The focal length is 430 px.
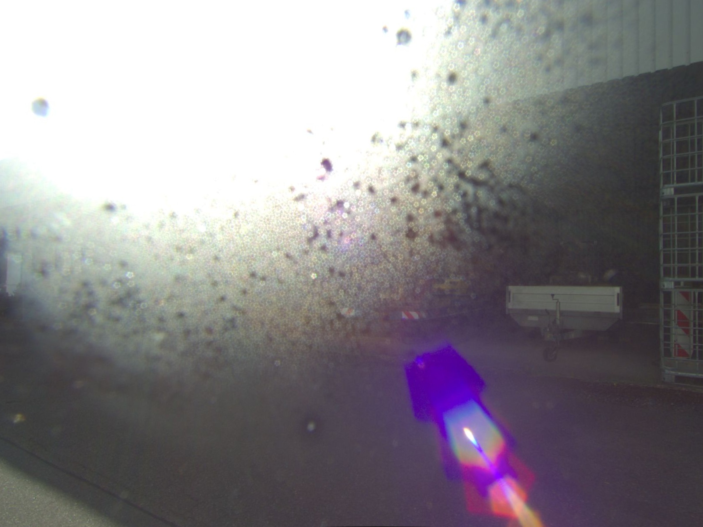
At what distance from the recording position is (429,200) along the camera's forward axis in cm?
1878

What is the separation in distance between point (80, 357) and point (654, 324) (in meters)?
12.8

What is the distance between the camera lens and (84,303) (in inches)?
619

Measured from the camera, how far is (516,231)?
792 inches

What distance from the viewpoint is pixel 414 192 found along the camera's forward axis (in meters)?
17.6

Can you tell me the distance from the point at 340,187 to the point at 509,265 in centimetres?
729

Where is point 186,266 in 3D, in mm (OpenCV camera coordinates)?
(-8072, 145, 21659)

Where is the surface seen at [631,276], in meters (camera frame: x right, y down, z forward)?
(10.03, 0.43, 14.92)

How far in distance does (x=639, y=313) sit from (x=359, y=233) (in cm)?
757

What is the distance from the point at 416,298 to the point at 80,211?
80.7 feet

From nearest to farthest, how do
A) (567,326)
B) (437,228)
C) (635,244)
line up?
1. (567,326)
2. (635,244)
3. (437,228)

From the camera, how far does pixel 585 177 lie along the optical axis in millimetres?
14409

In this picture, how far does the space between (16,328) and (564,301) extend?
534 inches

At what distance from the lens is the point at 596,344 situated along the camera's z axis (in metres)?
8.31

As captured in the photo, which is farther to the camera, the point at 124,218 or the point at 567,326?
the point at 124,218

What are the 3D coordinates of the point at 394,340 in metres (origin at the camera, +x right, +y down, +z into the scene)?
(0.92, 1.56, 9.01)

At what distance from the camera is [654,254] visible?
16848 millimetres

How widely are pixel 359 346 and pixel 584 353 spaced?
13.5 ft

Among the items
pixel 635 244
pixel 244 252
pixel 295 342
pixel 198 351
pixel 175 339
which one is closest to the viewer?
pixel 198 351

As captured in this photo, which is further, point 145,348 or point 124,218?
point 124,218

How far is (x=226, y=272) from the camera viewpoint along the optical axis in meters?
23.5

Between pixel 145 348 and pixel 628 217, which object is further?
pixel 628 217

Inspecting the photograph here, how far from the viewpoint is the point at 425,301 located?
8.59 meters
